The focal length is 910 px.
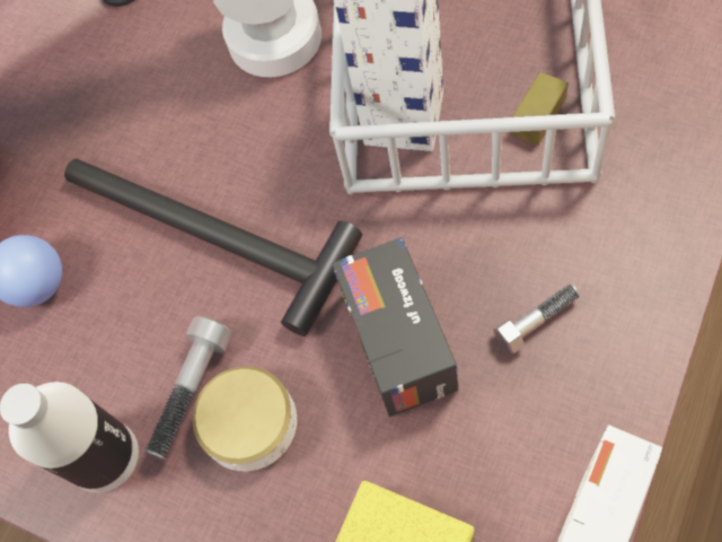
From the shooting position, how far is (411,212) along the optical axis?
868 mm

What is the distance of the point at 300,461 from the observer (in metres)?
0.779

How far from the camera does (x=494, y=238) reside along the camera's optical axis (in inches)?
33.30

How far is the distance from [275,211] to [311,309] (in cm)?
12.4

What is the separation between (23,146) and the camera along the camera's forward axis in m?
0.955

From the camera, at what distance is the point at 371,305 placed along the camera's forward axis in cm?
75.6

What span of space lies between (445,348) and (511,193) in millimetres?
203

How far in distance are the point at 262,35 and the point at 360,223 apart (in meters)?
0.223

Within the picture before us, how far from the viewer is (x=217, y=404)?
77.3cm

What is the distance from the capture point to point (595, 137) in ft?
2.833

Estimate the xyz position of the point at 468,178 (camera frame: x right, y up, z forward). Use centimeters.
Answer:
(10.2, 8.7, 86.0)

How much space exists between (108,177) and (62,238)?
7.6 cm

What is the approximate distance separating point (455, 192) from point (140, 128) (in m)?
0.336

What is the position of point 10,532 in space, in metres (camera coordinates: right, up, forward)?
(-0.579, -0.432, 1.512)

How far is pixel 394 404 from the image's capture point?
76.0 centimetres

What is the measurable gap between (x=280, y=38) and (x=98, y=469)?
45.9 centimetres

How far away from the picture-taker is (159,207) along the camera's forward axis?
87.4cm

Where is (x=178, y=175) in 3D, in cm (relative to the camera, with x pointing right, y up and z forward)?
(-18.3, 9.6, 91.7)
